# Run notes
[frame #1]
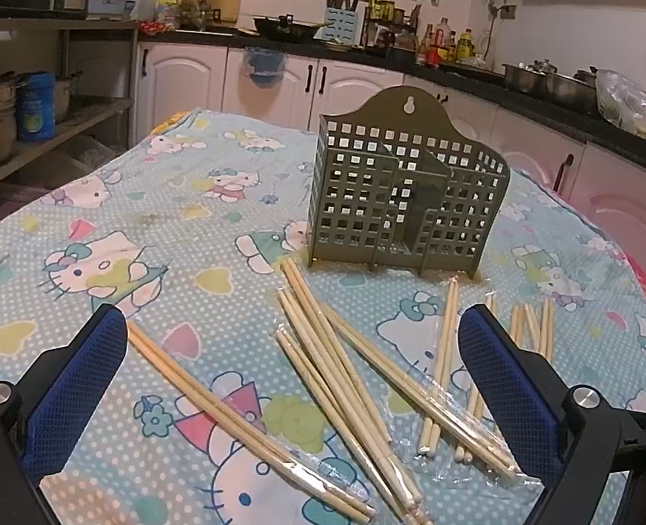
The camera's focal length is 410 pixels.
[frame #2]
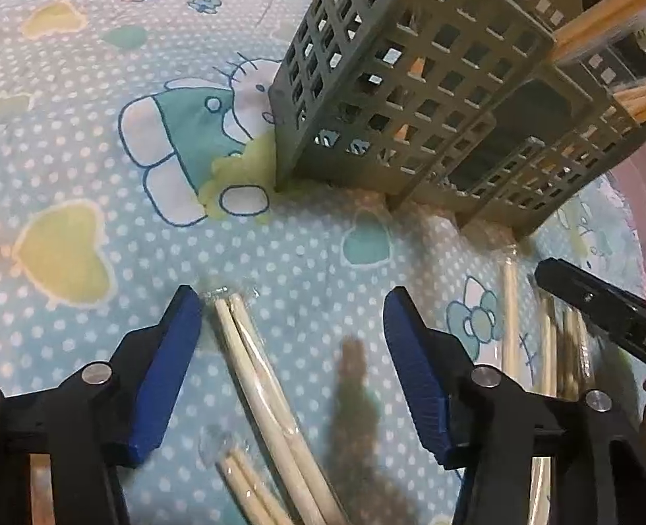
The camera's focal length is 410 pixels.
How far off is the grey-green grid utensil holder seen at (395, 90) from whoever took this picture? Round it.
0.13 m

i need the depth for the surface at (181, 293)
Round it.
0.11 m

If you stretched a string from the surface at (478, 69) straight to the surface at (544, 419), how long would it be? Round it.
0.11 m

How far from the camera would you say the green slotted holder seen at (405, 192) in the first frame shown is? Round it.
0.35 m

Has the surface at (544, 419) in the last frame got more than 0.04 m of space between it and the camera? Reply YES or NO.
YES

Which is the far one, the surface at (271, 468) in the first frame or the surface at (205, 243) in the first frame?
the surface at (205, 243) in the first frame

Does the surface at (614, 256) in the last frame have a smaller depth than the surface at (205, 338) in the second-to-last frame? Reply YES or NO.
NO

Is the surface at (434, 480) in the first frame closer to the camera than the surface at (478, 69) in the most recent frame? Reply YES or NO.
NO

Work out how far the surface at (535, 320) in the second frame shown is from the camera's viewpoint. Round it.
0.21 m

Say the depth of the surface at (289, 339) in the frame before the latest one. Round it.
0.27 m

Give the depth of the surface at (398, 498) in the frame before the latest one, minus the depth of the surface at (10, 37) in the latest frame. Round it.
0.06 m

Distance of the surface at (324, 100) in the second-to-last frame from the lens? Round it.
1.72 m

